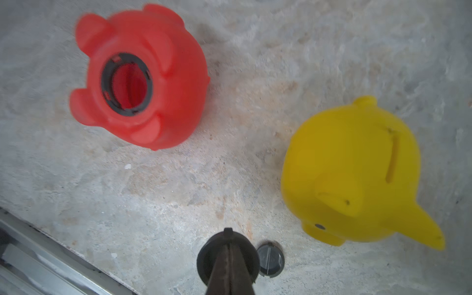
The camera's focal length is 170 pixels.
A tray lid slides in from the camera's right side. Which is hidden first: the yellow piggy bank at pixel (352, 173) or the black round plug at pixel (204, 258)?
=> the yellow piggy bank
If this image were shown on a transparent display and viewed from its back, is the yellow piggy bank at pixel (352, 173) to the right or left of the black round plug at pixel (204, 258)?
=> left
